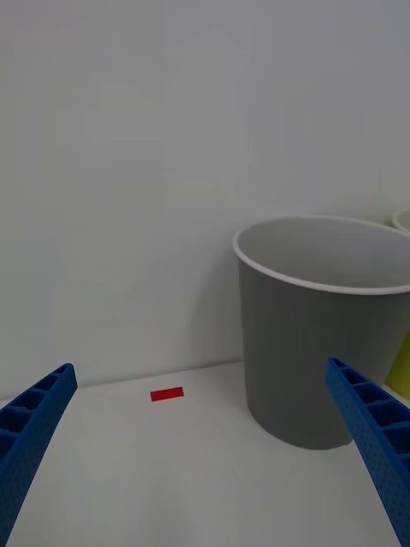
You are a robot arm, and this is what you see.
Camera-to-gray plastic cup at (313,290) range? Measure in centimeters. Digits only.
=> 27.9
